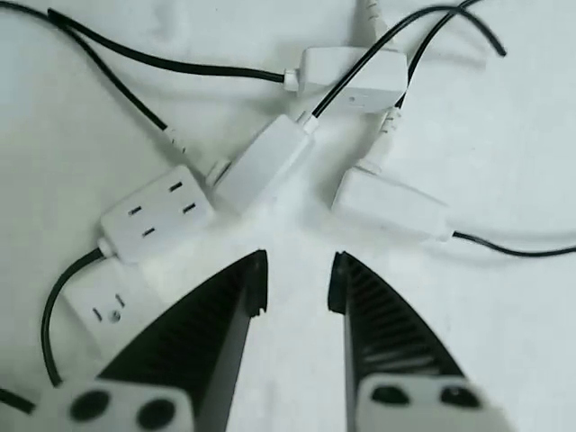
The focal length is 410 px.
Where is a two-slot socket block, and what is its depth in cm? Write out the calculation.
Pixel: (155, 219)
Endpoints: (109, 245), (202, 190)
Size in pixels = sqrt((202 - 109)**2 + (245 - 190)**2) = 108 px
Real size ~ 5.2 cm
Distance from the camera = focal length * real size / size in pixels = 410 * 5.2 / 108 = 19.7 cm
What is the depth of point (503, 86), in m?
0.22
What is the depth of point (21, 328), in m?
0.20
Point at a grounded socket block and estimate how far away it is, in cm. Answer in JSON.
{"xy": [106, 311], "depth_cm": 18.7}
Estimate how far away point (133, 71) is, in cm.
20.9
